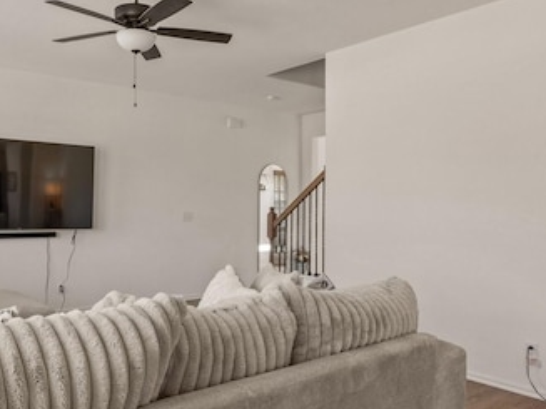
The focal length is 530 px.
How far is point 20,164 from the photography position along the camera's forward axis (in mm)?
4876

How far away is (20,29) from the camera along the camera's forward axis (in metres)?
3.84

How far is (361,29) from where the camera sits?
417 cm

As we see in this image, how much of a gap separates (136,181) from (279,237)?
1826 millimetres

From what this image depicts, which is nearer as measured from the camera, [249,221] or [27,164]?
[27,164]

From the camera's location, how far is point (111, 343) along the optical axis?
119 cm

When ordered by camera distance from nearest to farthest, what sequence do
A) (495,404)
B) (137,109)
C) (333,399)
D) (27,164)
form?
(333,399) → (495,404) → (27,164) → (137,109)

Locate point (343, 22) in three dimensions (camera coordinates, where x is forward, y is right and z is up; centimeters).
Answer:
(399, 49, 132)

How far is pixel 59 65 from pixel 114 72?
54cm

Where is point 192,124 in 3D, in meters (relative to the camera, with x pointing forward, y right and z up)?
(6.38, -0.99, 0.97)

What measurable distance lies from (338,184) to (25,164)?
2.98m

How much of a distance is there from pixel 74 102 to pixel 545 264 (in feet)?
14.5

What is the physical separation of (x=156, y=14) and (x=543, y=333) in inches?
120

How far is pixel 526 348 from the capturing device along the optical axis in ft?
11.8

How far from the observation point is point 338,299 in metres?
2.02

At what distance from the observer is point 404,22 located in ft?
13.4

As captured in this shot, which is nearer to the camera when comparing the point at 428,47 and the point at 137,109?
the point at 428,47

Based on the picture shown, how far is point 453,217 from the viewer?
3951mm

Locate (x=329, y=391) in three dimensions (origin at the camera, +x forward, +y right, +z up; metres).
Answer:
(1.75, 0.18, -0.61)

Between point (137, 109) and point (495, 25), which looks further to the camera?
point (137, 109)

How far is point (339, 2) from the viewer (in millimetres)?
3616

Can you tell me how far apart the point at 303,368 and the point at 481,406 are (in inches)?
80.9

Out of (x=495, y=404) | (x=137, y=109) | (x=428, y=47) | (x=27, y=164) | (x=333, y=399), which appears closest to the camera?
(x=333, y=399)
